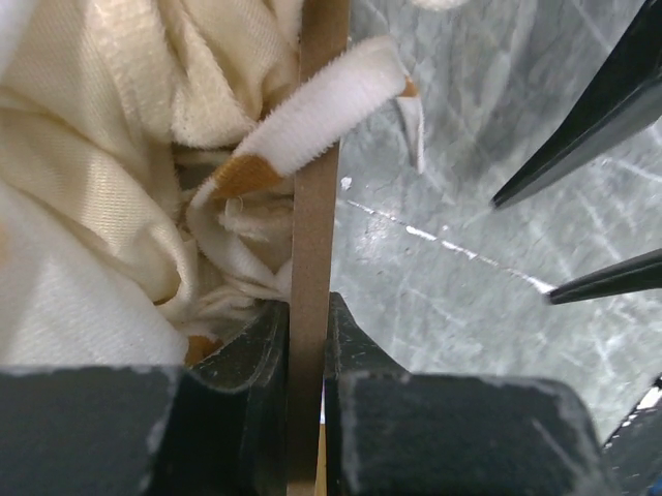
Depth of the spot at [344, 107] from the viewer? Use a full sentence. From the lens, the spot at [344, 107] is about 7.9 centimeters away.
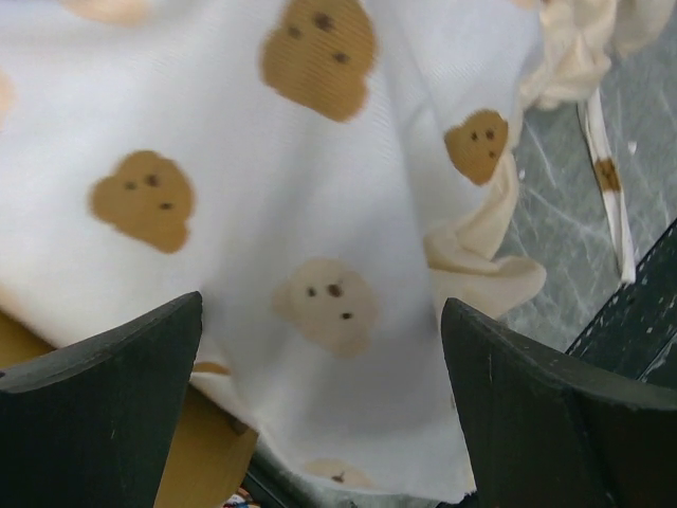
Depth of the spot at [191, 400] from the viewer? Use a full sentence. From the lens, the spot at [191, 400] is about 24.7 centimeters away.
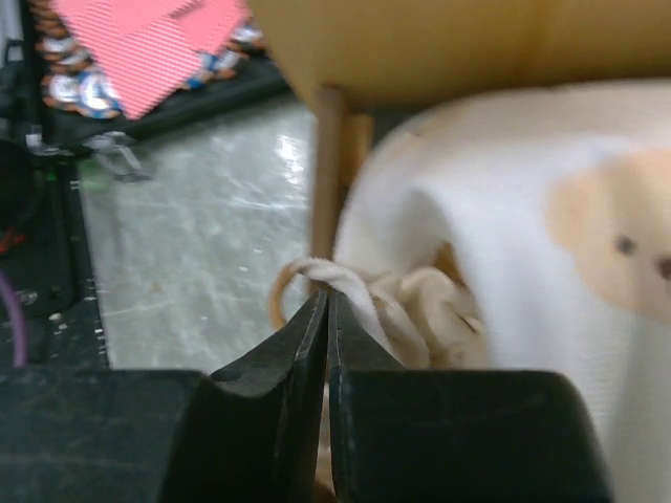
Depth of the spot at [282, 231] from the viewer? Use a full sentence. From the lens, the spot at [282, 231] is about 27.3 centimeters away.
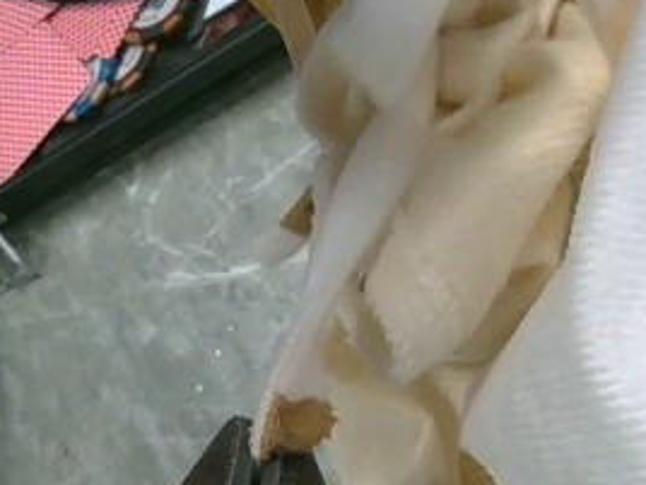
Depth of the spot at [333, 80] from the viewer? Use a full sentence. From the lens, the spot at [333, 80] is about 14.0 centimeters away.
